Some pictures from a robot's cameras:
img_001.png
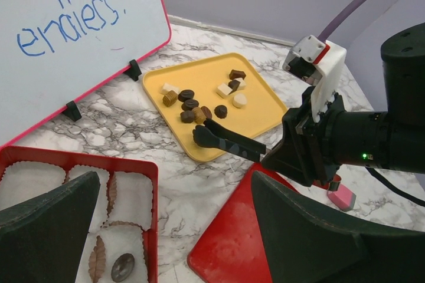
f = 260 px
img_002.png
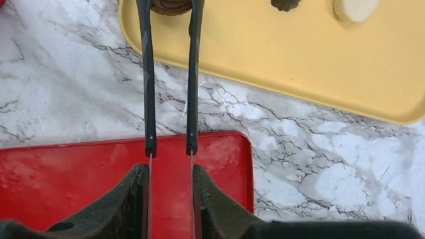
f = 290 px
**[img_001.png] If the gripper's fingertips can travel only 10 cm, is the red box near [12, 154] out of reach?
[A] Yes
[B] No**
[A] Yes

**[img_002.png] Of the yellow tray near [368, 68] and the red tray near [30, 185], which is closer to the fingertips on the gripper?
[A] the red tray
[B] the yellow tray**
[A] the red tray

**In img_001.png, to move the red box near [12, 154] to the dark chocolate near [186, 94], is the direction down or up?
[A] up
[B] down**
[A] up

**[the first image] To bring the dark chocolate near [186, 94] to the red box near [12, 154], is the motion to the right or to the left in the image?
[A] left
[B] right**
[A] left

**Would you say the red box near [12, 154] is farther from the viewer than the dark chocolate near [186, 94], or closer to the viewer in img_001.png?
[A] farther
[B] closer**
[B] closer

